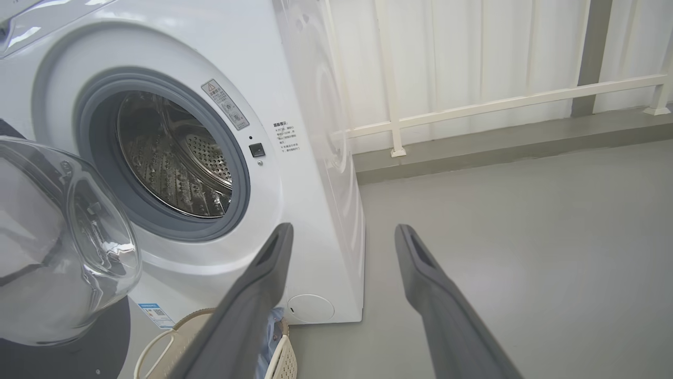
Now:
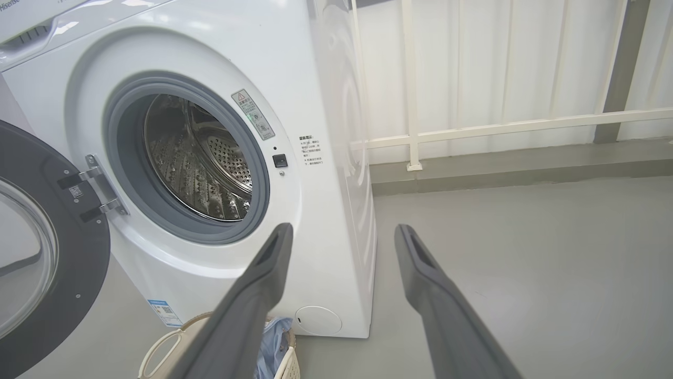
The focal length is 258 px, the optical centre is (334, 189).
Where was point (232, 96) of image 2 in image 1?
[202, 87]
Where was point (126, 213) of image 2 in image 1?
[109, 217]
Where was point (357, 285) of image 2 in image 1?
[346, 269]
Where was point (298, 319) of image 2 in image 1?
[291, 309]
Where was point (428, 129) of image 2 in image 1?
[409, 114]
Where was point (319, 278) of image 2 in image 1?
[307, 266]
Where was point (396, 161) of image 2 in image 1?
[379, 148]
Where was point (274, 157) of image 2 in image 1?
[251, 146]
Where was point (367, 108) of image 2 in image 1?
[347, 97]
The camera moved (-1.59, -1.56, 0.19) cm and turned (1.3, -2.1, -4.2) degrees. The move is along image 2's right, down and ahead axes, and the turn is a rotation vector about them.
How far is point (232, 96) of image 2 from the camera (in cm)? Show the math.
In image 1: (202, 87)
Lens distortion: small
Corrected for the turn = (202, 87) rotated by (-1.3, 2.1, 4.2) degrees = (222, 87)
Parallax in x = 222 - 232 = -10 px
Pixels from centre = 222 - 334 = -112 px
Depth = (focal length * move right - pixels from centre * move ahead) / parallax = (258 * (-1.59) - (-112) * 0.19) / (-10) = (-410.22 - (-21.28)) / (-10) = -388.94 / (-10) = 38.9 cm
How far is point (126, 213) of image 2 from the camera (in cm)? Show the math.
In image 1: (109, 217)
Lens distortion: small
Corrected for the turn = (109, 217) rotated by (-1.3, 2.1, 4.2) degrees = (123, 206)
Parallax in y = 206 - 213 = -7 px, too small to triangulate
Estimated depth: about 54.3 cm
